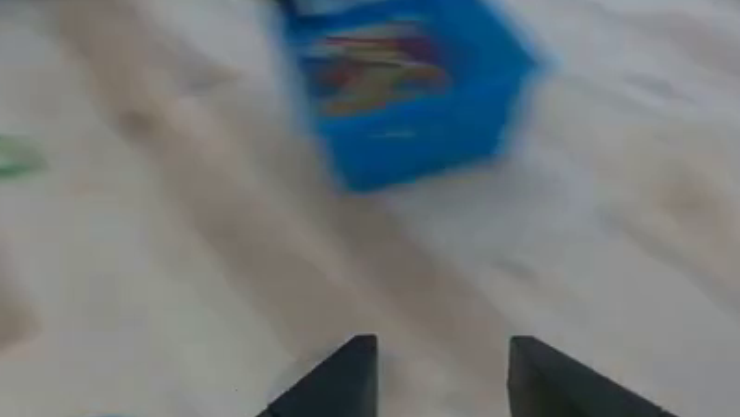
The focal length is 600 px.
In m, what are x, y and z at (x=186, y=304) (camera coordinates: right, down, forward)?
(-0.086, 0.045, 0.282)

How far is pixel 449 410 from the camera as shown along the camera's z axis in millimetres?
231

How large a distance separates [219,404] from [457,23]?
24.9cm

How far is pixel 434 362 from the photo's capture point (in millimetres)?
246

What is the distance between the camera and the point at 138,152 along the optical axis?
36.5 centimetres

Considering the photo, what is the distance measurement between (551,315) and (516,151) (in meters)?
0.107

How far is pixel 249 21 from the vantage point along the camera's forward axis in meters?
0.456

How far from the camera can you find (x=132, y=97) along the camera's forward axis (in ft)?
1.333

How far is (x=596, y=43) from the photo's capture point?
0.388 m

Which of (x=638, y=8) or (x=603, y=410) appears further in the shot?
(x=638, y=8)

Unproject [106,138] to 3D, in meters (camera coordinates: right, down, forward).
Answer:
(-0.162, -0.043, 0.379)

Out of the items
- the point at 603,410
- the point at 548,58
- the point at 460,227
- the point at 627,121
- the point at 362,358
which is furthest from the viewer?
the point at 548,58

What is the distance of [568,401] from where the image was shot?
7.6cm

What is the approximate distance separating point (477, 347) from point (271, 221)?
126 millimetres

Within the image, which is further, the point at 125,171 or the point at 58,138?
the point at 58,138

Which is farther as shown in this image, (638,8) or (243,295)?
(638,8)

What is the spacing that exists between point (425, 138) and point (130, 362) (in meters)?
0.169

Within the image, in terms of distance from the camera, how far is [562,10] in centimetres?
41.9

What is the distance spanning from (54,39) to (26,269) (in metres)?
0.236

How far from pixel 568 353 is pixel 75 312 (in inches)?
8.90

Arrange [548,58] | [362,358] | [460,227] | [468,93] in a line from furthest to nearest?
[548,58], [460,227], [468,93], [362,358]

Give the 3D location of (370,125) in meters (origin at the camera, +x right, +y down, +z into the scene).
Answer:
(0.000, -0.037, 0.272)

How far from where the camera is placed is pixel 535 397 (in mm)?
88
